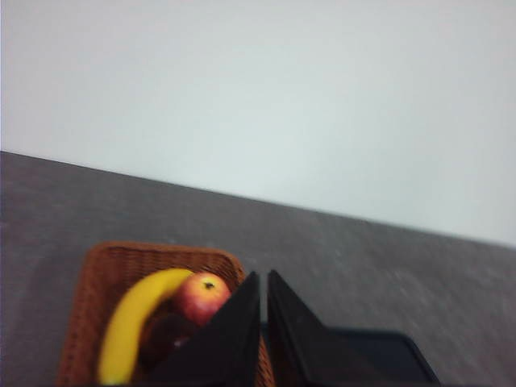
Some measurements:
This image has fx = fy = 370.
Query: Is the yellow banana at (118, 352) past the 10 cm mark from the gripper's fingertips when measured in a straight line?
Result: yes
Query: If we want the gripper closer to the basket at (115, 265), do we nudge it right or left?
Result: left
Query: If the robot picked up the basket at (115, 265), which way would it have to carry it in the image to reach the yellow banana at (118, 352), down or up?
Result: down
